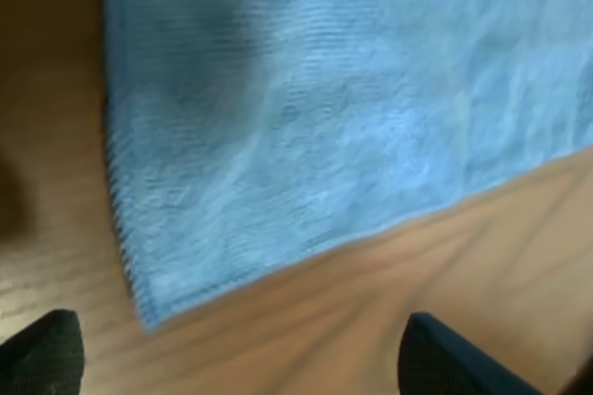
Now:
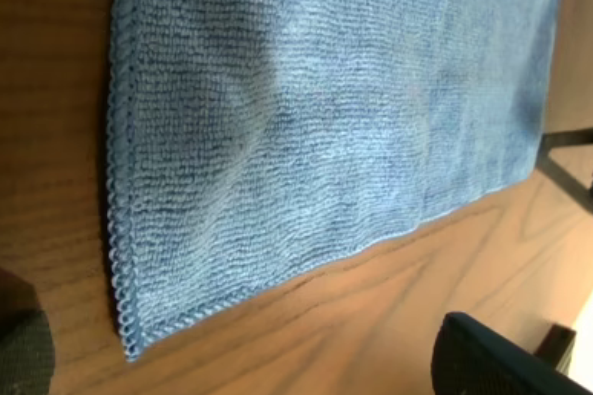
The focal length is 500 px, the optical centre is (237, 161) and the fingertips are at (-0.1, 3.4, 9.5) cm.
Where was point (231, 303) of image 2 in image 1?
[247, 280]
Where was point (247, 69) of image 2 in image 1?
[242, 74]
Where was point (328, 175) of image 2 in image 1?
[345, 159]
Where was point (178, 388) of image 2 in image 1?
[204, 350]
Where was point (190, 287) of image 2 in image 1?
[203, 269]
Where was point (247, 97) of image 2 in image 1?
[244, 100]
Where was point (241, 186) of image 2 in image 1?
[246, 178]
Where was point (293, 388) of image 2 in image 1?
[325, 351]
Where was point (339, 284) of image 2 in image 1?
[369, 258]
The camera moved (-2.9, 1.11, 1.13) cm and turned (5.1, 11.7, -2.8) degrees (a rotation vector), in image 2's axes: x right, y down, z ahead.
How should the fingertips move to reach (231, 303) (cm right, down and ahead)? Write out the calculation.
Match in image 1: (247, 280)
Lens distortion: small
Corrected for the turn = (247, 280) rotated by (-5.1, -11.7, 2.8) degrees = (135, 329)
Parallax in x = 135 - 231 = -96 px
Pixels from centre = 135 - 237 = -102 px
Depth = (focal length * move right - pixels from centre * move ahead) / parallax = (500 * (-2.9) - (-102) * 1.13) / (-96) = (-1450 - (-115.26)) / (-96) = -1334.74 / (-96) = 13.9 cm
Right of the camera = (x - centre x) * depth / focal length = (231 - 237) * 13.9 / 500 = -0.2 cm
Down from the camera = (y - centre y) * depth / focal length = (303 - 161) * 13.9 / 500 = 3.9 cm
Offset = (right, down, depth) - fingertips = (-0.2, 3.9, 13.9) - (-0.1, 3.4, 9.5) = (-0.1, 0.5, 4.4) cm
Is that point where the fingertips would close? no
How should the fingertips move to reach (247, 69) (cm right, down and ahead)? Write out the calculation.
Match in image 1: (242, 74)
Lens distortion: small
Corrected for the turn = (242, 74) rotated by (-5.1, -11.7, 2.8) degrees = (142, 116)
Parallax in x = 142 - 247 = -105 px
Pixels from centre = 142 - 237 = -95 px
Depth = (focal length * move right - pixels from centre * move ahead) / parallax = (500 * (-2.9) - (-95) * 1.13) / (-105) = (-1450 - (-107.35)) / (-105) = -1342.65 / (-105) = 12.8 cm
Right of the camera = (x - centre x) * depth / focal length = (247 - 237) * 12.8 / 500 = 0.3 cm
Down from the camera = (y - centre y) * depth / focal length = (69 - 161) * 12.8 / 500 = -2.4 cm
Offset = (right, down, depth) - fingertips = (0.3, -2.4, 12.8) - (-0.1, 3.4, 9.5) = (0.4, -5.8, 3.3) cm
Is that point where the fingertips would close? no
